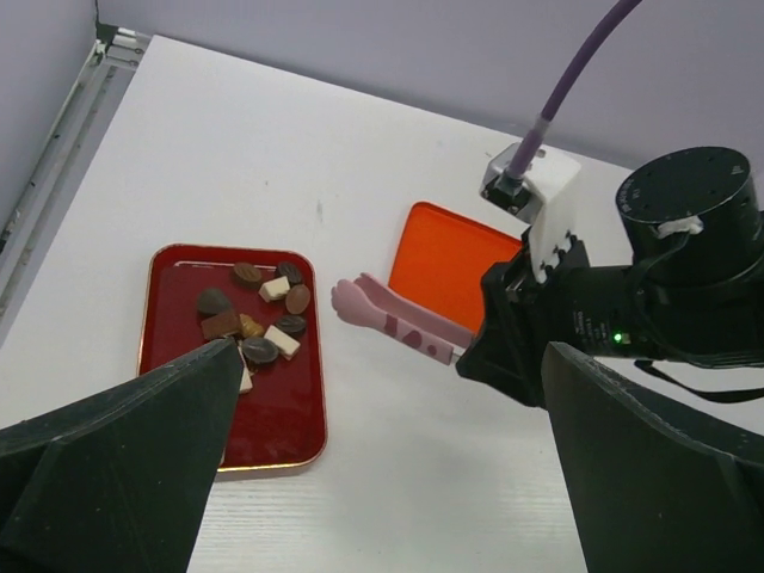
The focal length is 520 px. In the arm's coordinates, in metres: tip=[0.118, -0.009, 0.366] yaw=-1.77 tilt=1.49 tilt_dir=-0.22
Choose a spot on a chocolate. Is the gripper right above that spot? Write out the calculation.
Chocolate: pixel (291, 322)
Where the gripper would land: (268, 541)
Error right in the image ≈ -0.011 m (as if seen from straight overhead; perspective puts the point's pixel right of the landing spot)
Error up in the image ≈ 0.206 m
Image right, in the arm's axes = (cos(yaw), sin(yaw)) = (cos(-1.77), sin(-1.77)) = (-0.198, -0.980)
Image up, in the arm's axes = (-sin(yaw), cos(yaw)) = (0.980, -0.198)
Move = error right × image right + error up × image up = -0.011 × (-0.198, -0.980) + 0.206 × (0.980, -0.198) = (0.204, -0.030) m
Target = tip + move = (0.118, -0.009) + (0.204, -0.030) = (0.322, -0.039) m
Distance to move = √(0.204² + (-0.030)²) = 0.206 m
Lined up (within 0.02 m)? 0.206 ≥ 0.02, so no
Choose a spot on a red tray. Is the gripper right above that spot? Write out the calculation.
Red tray: pixel (277, 430)
Where the gripper would land: (268, 541)
Error right in the image ≈ -0.007 m
Error up in the image ≈ 0.096 m
Image right, in the arm's axes = (cos(yaw), sin(yaw)) = (cos(-1.77), sin(-1.77)) = (-0.198, -0.980)
Image up, in the arm's axes = (-sin(yaw), cos(yaw)) = (0.980, -0.198)
Move = error right × image right + error up × image up = -0.007 × (-0.198, -0.980) + 0.096 × (0.980, -0.198) = (0.095, -0.012) m
Target = tip + move = (0.118, -0.009) + (0.095, -0.012) = (0.213, -0.021) m
Distance to move = √(0.095² + (-0.012)²) = 0.096 m
Lined up (within 0.02 m)? 0.096 ≥ 0.02, so no
